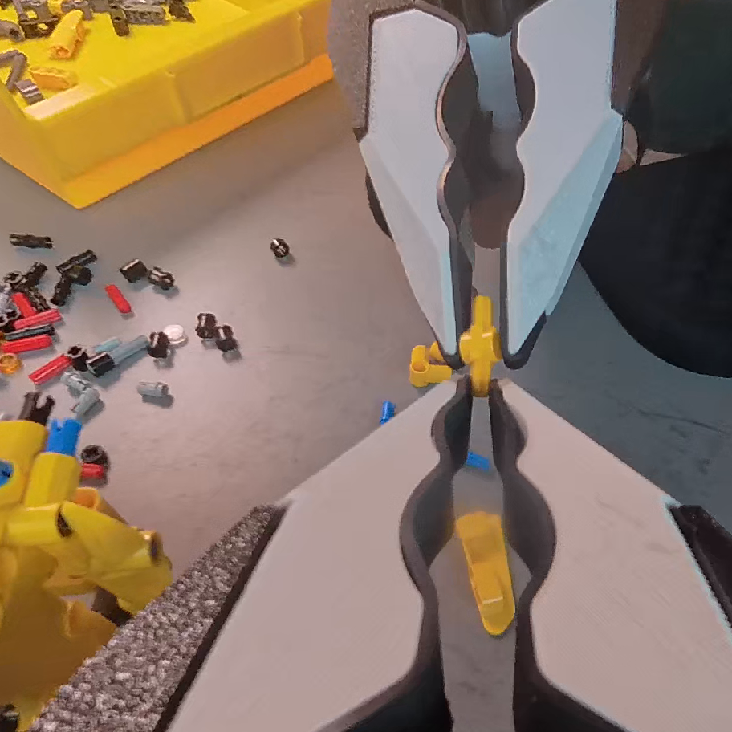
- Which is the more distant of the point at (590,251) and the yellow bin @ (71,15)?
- the yellow bin @ (71,15)
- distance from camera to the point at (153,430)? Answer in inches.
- 10.0 in
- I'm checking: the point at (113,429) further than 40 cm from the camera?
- no
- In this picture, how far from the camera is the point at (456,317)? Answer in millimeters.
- 150 mm
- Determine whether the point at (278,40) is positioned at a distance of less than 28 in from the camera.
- yes
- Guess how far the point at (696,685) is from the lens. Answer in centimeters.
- 6.1 cm
